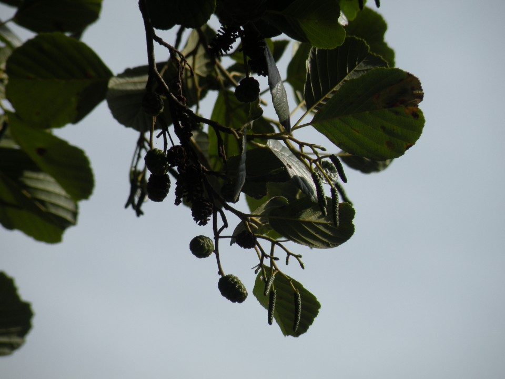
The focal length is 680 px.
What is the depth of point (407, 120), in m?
0.35
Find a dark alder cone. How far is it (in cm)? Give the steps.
Position in the image: (254, 50)
Opposite edges: (246, 25), (262, 76)
Span in the image = √((262 − 246)² + (76 − 25)²) = 53 px
Physical span ≈ 2.7 cm
Distance from the camera = focal length × physical span ÷ span in the image = 680 × 2.7 ÷ 53 = 34.6 cm
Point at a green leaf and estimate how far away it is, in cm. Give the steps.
Position in the image: (374, 115)
Opposite edges: (317, 130), (422, 99)
Span in the image = √((422 − 317)² + (130 − 99)²) = 109 px
Physical span ≈ 5.6 cm
Distance from the camera = focal length × physical span ÷ span in the image = 680 × 5.6 ÷ 109 = 34.9 cm
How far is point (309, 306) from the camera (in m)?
0.39
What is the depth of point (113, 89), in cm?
46.0
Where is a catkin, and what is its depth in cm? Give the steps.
Position in the image: (320, 193)
Opposite edges: (314, 172), (325, 216)
Span in the image = √((325 − 314)² + (216 − 172)²) = 45 px
Physical span ≈ 2.1 cm
Distance from the camera = focal length × physical span ÷ span in the image = 680 × 2.1 ÷ 45 = 31.7 cm
